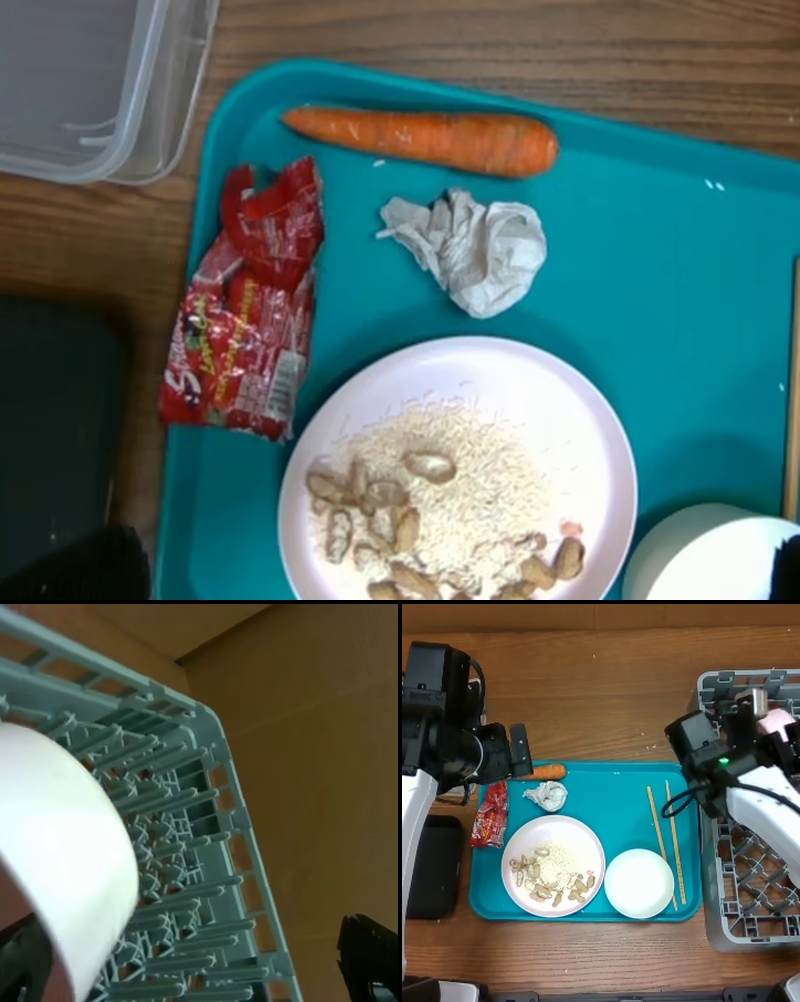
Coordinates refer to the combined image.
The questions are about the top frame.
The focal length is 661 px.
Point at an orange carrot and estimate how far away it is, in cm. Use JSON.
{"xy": [417, 139], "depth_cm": 30.4}
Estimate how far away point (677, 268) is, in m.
0.360
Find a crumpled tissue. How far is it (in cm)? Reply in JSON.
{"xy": [465, 250], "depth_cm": 30.5}
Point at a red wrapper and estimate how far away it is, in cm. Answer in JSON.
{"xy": [243, 327], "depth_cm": 30.1}
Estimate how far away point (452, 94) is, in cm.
30.9
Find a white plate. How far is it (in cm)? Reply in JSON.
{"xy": [459, 508], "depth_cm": 33.9}
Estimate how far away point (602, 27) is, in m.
0.337
